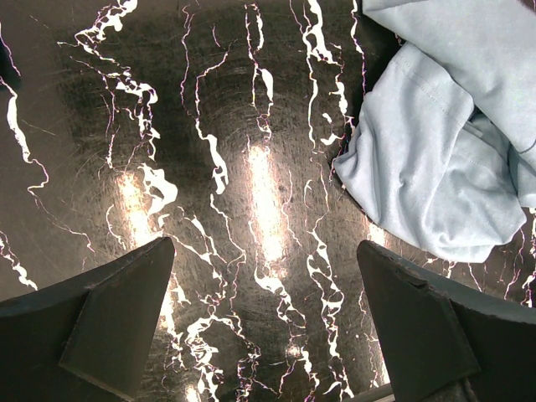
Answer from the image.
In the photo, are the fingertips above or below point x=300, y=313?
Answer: Above
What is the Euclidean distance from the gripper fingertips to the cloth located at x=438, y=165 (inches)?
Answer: Approximately 9 in
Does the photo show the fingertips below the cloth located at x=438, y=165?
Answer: Yes
